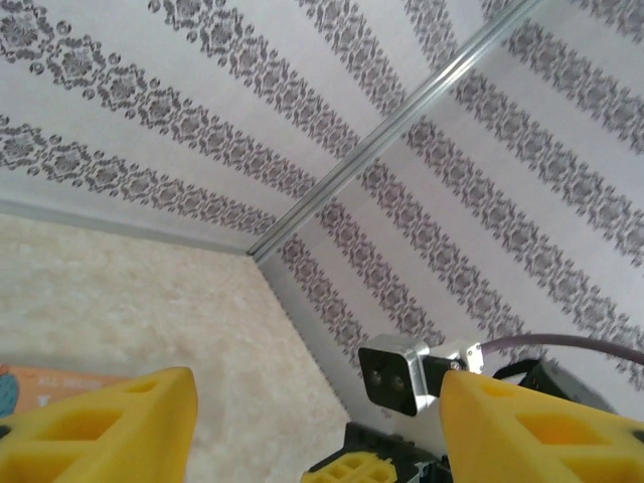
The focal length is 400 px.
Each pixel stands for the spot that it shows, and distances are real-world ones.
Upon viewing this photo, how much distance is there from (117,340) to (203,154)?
331 mm

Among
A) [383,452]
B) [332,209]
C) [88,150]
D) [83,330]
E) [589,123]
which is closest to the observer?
[383,452]

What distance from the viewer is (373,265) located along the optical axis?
2.889ft

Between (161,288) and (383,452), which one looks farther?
(161,288)

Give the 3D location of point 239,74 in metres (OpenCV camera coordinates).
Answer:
(-0.112, -0.253, 0.588)

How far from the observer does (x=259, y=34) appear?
0.552 metres

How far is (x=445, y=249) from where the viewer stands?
32.15 inches

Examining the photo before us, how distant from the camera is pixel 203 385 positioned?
1.804ft

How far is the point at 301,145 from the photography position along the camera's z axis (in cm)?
79.7

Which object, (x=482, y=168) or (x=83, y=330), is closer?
(x=83, y=330)

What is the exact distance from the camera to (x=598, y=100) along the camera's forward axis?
2.379ft

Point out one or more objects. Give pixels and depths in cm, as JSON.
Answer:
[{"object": "flat orange printed cardboard box", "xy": [45, 387], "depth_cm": 31.4}]

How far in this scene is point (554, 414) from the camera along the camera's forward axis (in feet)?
0.233

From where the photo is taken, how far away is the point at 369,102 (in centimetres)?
80.7

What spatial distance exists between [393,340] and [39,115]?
48.9cm

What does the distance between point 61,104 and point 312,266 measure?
1.980ft

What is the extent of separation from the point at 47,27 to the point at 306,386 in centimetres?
65.5

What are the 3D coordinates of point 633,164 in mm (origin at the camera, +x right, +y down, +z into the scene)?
(560, -141, 689)
